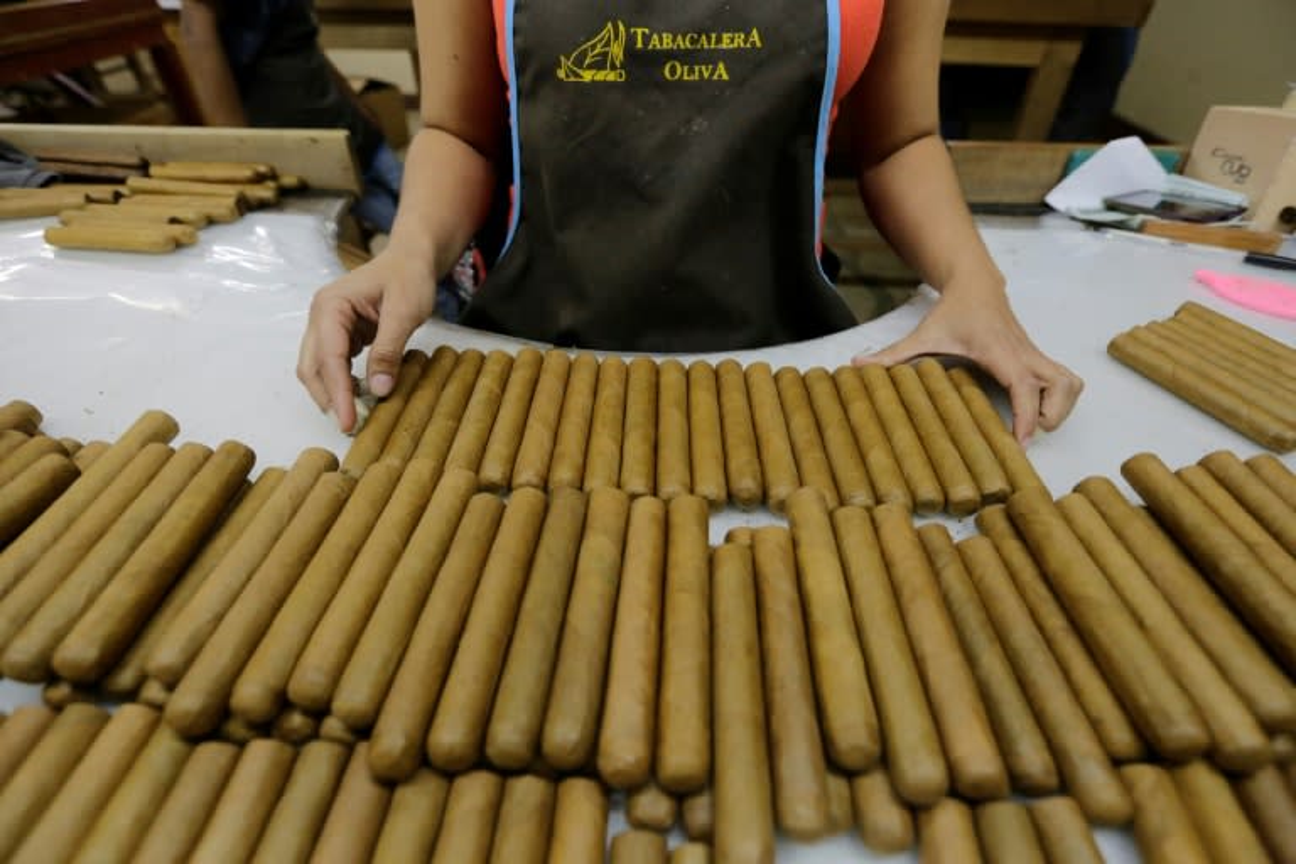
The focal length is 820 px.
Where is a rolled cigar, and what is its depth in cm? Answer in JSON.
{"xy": [788, 689], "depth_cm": 33.1}
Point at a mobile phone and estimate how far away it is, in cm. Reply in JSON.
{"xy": [1173, 206], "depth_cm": 69.8}
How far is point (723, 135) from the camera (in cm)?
51.0
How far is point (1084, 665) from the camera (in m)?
0.341
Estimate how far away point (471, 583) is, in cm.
36.5
